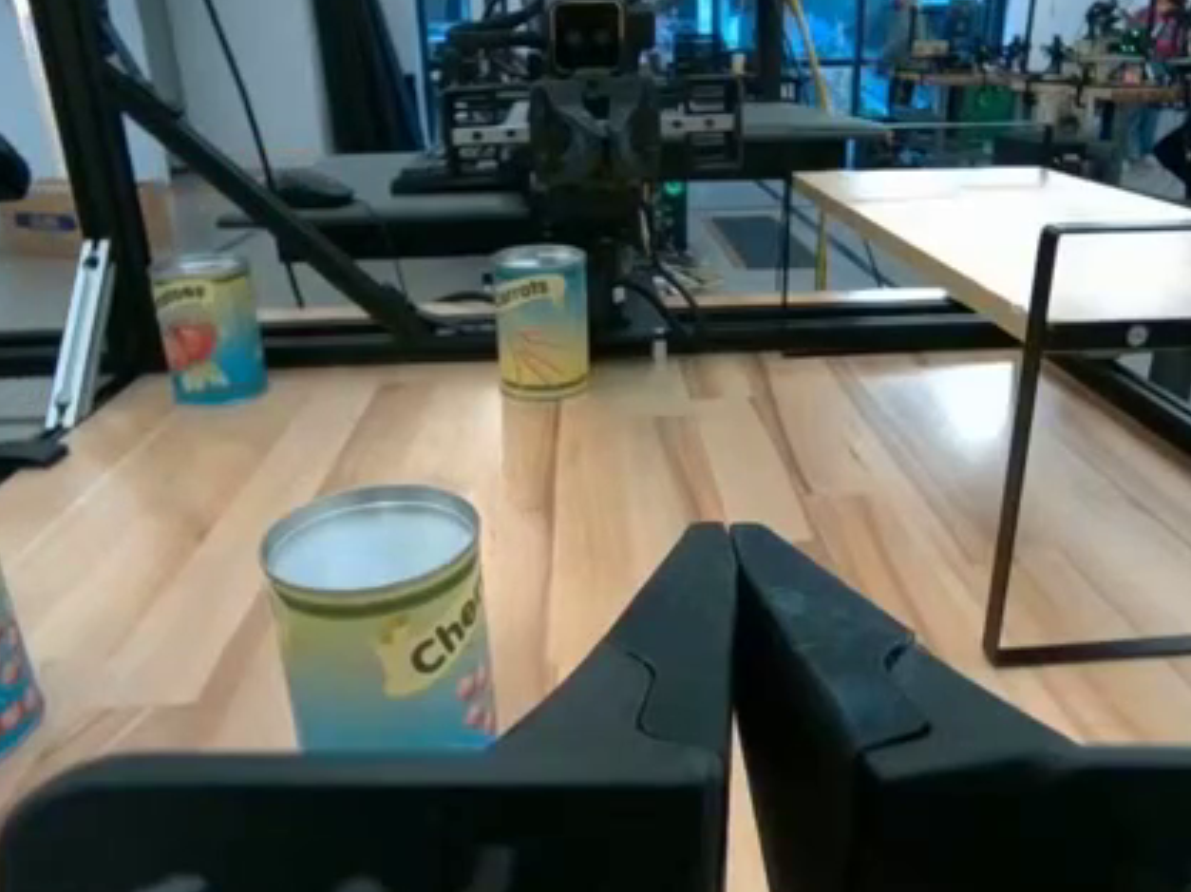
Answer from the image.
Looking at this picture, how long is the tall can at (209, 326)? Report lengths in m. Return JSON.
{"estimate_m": 0.107}
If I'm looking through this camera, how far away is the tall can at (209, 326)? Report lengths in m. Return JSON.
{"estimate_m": 0.644}
